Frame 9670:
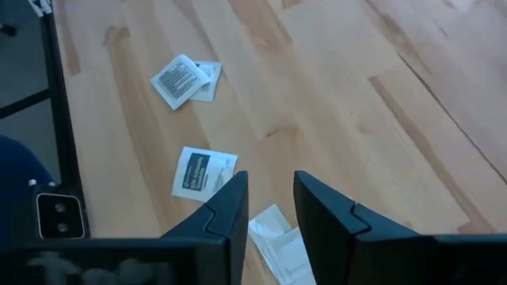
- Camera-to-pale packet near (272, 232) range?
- About 226 mm.
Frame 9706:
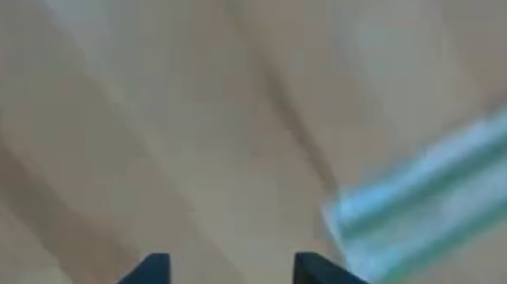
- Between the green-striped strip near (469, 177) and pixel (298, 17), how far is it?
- It comes to 73 mm.
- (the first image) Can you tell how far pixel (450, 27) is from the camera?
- I'd estimate 274 mm.
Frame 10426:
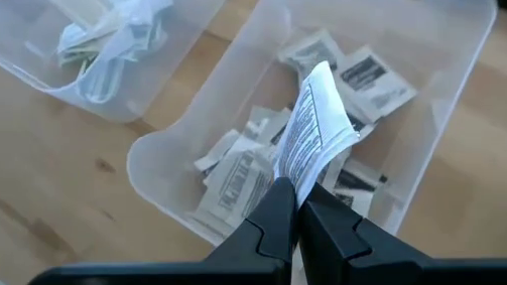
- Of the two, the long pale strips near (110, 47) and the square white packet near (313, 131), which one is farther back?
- The long pale strips are more distant.
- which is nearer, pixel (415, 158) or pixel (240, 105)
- The nearer one is pixel (415, 158).
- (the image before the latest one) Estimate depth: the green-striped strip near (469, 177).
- Somewhere near 178 mm.
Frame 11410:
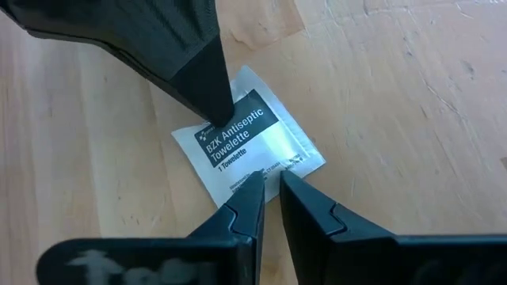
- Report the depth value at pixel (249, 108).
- 116 mm, roughly.
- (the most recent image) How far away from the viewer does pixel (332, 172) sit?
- About 102 mm.
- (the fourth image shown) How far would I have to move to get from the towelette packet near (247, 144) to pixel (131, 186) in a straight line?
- I get 64 mm.
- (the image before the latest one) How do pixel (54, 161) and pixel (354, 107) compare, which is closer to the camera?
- Pixel (354, 107) is in front.
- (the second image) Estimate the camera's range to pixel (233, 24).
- I'd estimate 156 mm.
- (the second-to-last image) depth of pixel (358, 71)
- 247 mm, roughly.
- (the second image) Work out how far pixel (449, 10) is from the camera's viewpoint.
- Roughly 165 mm.
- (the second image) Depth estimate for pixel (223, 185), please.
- 166 mm.
